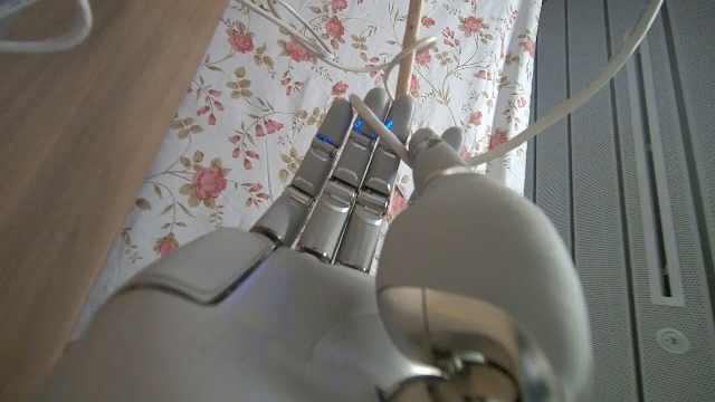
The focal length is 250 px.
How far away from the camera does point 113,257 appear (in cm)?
40.1

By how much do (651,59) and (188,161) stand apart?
1.819 meters

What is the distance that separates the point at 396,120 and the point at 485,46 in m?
0.783

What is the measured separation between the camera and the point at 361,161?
0.122m

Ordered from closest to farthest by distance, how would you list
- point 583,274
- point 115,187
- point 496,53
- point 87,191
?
point 87,191 → point 115,187 → point 496,53 → point 583,274

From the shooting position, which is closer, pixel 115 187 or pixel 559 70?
pixel 115 187

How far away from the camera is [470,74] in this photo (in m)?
0.685

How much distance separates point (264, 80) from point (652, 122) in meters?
1.529

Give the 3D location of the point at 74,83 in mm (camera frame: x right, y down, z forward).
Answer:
(-299, -122, 258)

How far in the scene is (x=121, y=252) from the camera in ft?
1.328

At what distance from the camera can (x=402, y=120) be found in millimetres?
129

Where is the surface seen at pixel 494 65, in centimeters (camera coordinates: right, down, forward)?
(38.0, -38.4, 71.4)

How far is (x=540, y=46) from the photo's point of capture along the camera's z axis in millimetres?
1704

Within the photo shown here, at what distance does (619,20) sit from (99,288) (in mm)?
2190

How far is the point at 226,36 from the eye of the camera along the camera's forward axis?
0.515 m

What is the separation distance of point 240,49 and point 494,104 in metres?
0.668

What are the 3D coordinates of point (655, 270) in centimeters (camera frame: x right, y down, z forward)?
(109.7, 21.1, 93.1)

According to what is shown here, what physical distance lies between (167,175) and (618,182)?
162.5 centimetres

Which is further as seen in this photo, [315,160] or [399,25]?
[399,25]

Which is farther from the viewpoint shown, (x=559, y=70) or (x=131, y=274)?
(x=559, y=70)

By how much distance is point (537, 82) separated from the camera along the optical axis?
1636 mm

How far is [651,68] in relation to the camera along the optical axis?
1.100m

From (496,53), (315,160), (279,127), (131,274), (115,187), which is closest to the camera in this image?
(315,160)
